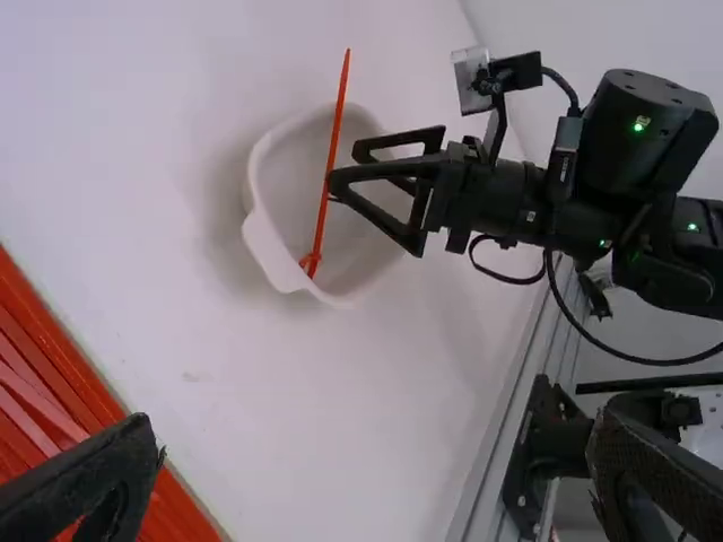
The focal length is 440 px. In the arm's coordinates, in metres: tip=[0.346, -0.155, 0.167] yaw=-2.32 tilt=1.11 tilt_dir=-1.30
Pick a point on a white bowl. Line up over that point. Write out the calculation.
White bowl: pixel (287, 163)
Going straight down, the gripper lands at: (88, 453)
Offset right in the picture ~ 0.098 m
Offset up in the picture ~ 0.231 m
Picture right, in the arm's axes = (cos(yaw), sin(yaw)) = (cos(-2.32), sin(-2.32)) = (-0.681, -0.732)
Picture up, in the arm's axes = (-sin(yaw), cos(yaw)) = (0.732, -0.681)
Move = offset right * picture right + offset up * picture up = 0.098 * (-0.681, -0.732) + 0.231 * (0.732, -0.681) = (0.102, -0.229) m
New position = tip + move = (0.346, -0.155) + (0.102, -0.229) = (0.448, -0.384) m
Length of the move = sqrt(0.102**2 + (-0.229)**2) = 0.251 m
Lined up already (within 0.02 m)? 0.251 >= 0.02, so no
